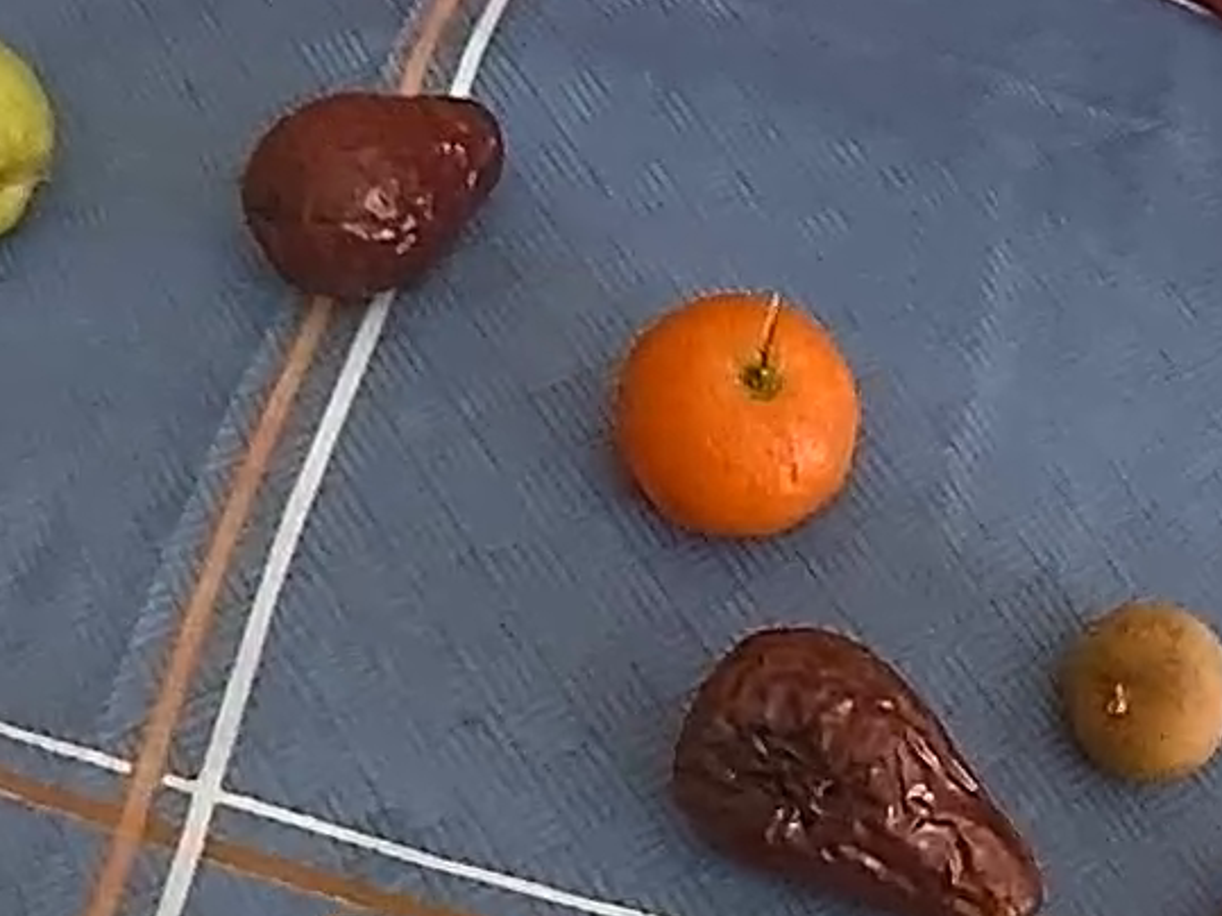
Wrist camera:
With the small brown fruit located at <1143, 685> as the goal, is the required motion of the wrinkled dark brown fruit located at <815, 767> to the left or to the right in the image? right
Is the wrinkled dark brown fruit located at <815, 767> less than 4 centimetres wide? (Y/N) Y
